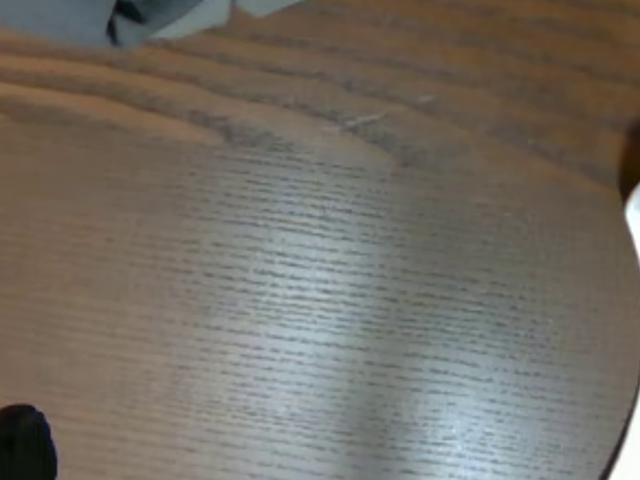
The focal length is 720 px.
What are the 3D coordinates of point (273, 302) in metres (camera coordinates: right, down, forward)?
(-0.016, 0.023, 0.271)

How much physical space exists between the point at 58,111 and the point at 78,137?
0.43 inches

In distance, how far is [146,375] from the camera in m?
0.288

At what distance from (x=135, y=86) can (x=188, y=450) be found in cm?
14.6

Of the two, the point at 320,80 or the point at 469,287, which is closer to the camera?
the point at 320,80

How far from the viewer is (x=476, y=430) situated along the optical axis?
0.282 metres

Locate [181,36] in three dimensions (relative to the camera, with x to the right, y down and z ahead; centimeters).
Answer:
(-4.3, -6.5, 22.7)

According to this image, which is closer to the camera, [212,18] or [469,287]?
[212,18]

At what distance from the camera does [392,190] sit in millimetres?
250

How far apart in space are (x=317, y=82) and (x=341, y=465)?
154 mm

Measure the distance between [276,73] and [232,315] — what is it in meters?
0.093

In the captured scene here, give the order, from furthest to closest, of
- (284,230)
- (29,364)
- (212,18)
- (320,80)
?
(29,364), (284,230), (320,80), (212,18)

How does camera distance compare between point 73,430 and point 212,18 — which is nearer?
point 212,18

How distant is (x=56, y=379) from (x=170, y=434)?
0.161ft

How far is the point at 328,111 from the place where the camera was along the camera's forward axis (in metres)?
0.242

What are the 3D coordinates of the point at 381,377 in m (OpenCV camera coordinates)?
(0.024, 0.052, 0.278)

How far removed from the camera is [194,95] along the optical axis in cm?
24.5

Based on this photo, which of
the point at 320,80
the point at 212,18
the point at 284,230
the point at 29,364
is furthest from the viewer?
the point at 29,364

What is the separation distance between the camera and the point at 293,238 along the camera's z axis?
0.261m

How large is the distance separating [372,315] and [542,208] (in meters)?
0.074

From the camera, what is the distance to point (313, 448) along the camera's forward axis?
0.293 metres

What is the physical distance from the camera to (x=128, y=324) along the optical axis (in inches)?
11.05

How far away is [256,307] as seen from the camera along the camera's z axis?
0.894 ft
